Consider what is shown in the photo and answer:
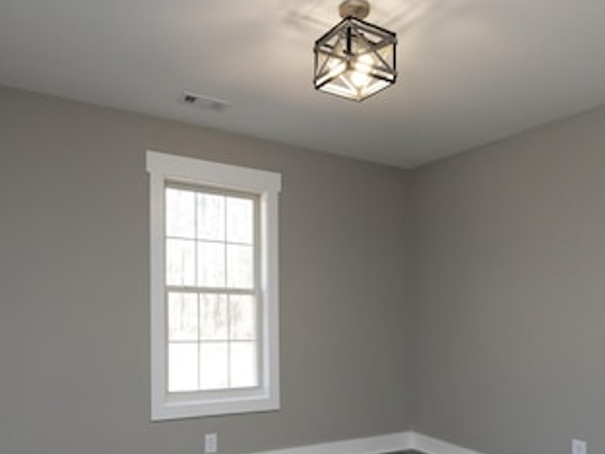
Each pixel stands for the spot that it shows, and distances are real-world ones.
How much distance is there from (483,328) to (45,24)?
3413 mm

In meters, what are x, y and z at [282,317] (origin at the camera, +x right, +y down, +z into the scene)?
(-0.16, 0.72, 4.08)

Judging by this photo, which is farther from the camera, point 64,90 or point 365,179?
point 365,179

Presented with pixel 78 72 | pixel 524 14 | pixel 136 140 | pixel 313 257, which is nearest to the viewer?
pixel 524 14

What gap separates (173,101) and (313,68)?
40.1 inches

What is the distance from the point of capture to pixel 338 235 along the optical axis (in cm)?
446

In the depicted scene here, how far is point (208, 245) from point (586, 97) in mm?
2665

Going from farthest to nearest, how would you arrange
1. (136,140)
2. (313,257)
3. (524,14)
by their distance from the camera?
(313,257)
(136,140)
(524,14)

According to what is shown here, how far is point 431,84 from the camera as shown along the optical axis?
10.4 feet

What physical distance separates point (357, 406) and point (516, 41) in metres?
2.98

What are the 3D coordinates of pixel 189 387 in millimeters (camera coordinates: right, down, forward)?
(-816, 1165, 3693)

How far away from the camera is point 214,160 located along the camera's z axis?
393cm

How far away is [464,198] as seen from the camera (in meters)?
4.30

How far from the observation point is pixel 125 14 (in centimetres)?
250

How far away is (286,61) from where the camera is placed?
290cm

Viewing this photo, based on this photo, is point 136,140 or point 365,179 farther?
point 365,179

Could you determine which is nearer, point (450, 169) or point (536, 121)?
point (536, 121)

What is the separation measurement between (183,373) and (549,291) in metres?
2.62

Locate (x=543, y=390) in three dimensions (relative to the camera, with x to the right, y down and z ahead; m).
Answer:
(1.65, 1.13, 3.48)

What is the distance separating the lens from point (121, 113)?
3630 millimetres

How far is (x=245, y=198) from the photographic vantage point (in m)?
4.14

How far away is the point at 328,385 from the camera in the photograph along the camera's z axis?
4214 mm

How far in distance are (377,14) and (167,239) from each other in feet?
6.92
